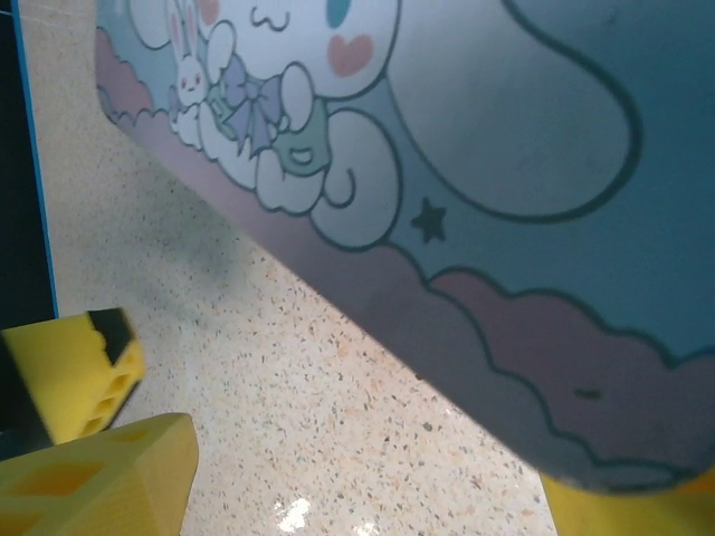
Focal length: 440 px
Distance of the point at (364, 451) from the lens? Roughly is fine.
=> The point at (364, 451) is at a depth of 185 mm.
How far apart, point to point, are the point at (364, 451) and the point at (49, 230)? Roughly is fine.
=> The direct distance between the point at (364, 451) and the point at (49, 230) works out to 523 mm.
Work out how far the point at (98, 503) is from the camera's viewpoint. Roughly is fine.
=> The point at (98, 503) is at a depth of 62 mm.
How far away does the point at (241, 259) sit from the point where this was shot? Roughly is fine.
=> The camera sees the point at (241, 259) at a depth of 233 mm.
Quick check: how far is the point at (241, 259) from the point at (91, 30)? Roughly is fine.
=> Measured point to point, the point at (241, 259) and the point at (91, 30) are 262 mm apart.
